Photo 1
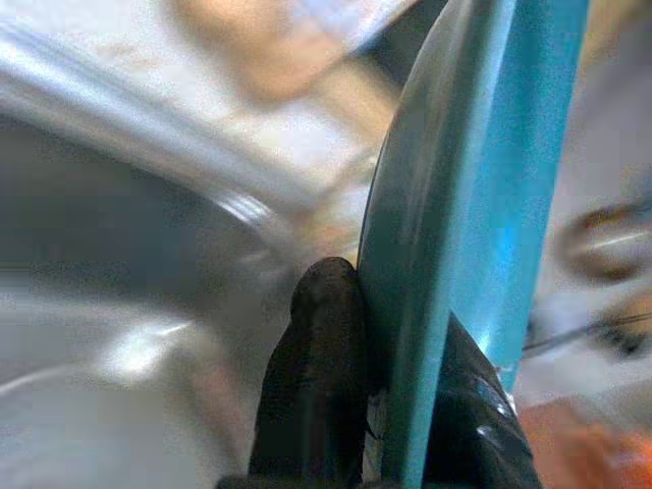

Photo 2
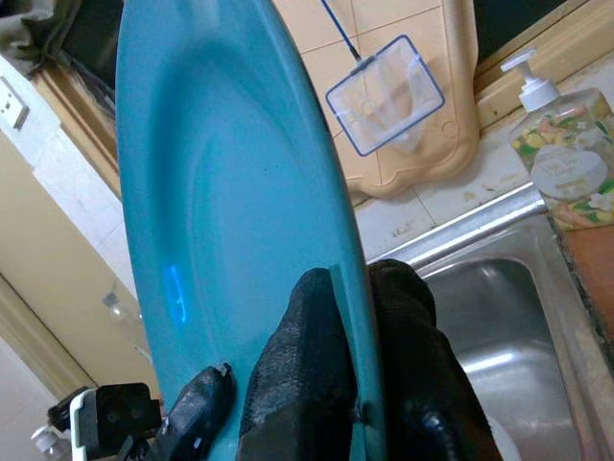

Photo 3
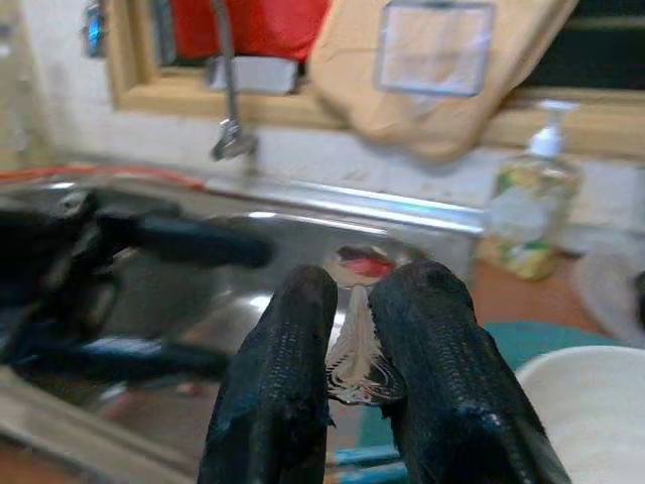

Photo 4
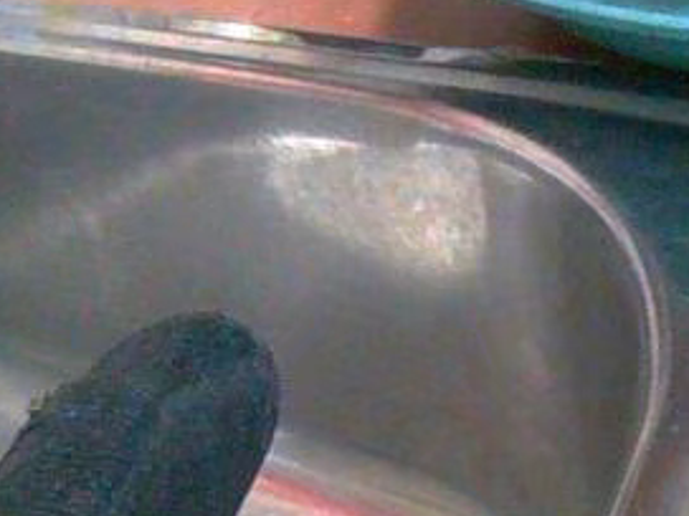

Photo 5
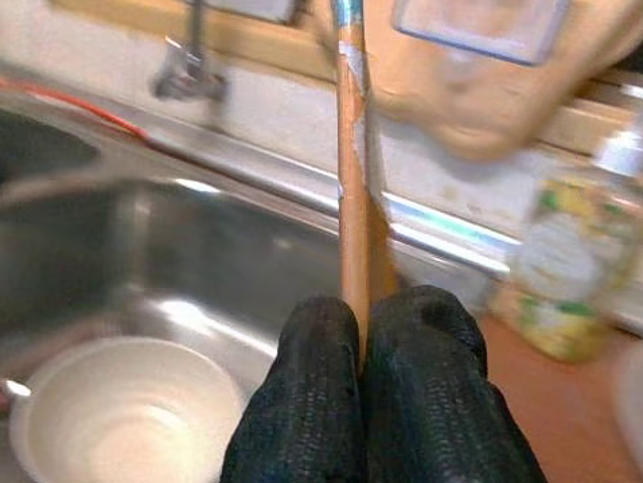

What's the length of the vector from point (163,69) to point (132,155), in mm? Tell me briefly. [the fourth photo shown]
The distance from point (163,69) to point (132,155) is 34 millimeters.
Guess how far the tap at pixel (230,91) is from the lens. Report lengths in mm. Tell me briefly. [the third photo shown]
The range from the camera to the tap at pixel (230,91) is 604 millimeters.
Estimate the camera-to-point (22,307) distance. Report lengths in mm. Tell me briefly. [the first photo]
The estimated depth of point (22,307) from the camera is 307 millimeters.
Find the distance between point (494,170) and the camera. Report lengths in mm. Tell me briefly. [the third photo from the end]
Point (494,170) sits 537 millimeters from the camera.
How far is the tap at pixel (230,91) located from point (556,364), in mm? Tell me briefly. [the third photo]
The Euclidean distance from the tap at pixel (230,91) to point (556,364) measures 555 millimeters.
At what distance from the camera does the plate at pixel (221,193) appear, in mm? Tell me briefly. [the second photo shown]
The range from the camera to the plate at pixel (221,193) is 161 millimeters.
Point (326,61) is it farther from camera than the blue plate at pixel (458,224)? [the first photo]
Yes
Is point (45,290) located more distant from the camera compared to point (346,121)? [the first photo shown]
No
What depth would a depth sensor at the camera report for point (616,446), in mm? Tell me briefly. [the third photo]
Measured from the camera, point (616,446) is 197 millimeters away.
